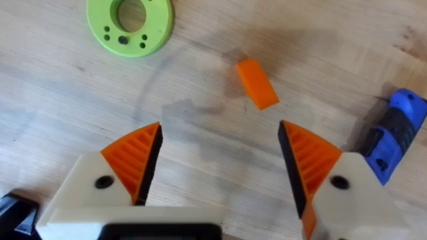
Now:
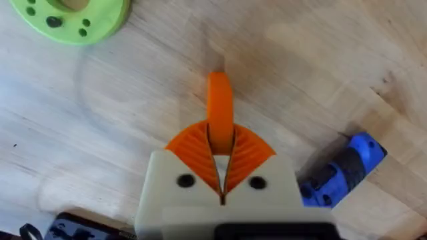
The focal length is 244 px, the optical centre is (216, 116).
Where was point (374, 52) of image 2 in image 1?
[385, 13]
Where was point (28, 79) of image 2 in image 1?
[104, 95]
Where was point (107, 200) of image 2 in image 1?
[172, 198]
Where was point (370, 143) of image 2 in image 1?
[409, 95]
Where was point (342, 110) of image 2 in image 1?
[372, 73]
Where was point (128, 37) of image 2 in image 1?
[173, 45]
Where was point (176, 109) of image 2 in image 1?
[219, 99]
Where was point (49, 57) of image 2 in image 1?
[118, 74]
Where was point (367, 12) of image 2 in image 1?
out of view
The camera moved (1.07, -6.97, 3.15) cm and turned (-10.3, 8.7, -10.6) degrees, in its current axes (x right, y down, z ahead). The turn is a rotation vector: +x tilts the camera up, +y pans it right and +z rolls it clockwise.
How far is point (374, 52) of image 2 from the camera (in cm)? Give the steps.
Same point in image 1: (385, 13)
Lens distortion: small
Corrected for the turn = (385, 13) rotated by (10.3, -8.7, 10.6) degrees = (365, 0)
Parallax in y = 0 - 52 = -52 px
Pixels from centre = 0 - 116 = -116 px
Depth = (focal length * move down - pixels from centre * move ahead) / parallax = (244 * (-6.97) - (-116) * 3.15) / (-52) = (-1700.68 - (-365.4)) / (-52) = -1335.28 / (-52) = 25.7 cm
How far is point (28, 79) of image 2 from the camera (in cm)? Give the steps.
Same point in image 1: (104, 95)
Lens distortion: small
Corrected for the turn = (104, 95) rotated by (10.3, -8.7, 10.6) degrees = (61, 19)
Parallax in y = 19 - 79 = -60 px
Pixels from centre = 19 - 116 = -97 px
Depth = (focal length * move down - pixels from centre * move ahead) / parallax = (244 * (-6.97) - (-97) * 3.15) / (-60) = (-1700.68 - (-305.55)) / (-60) = -1395.13 / (-60) = 23.3 cm
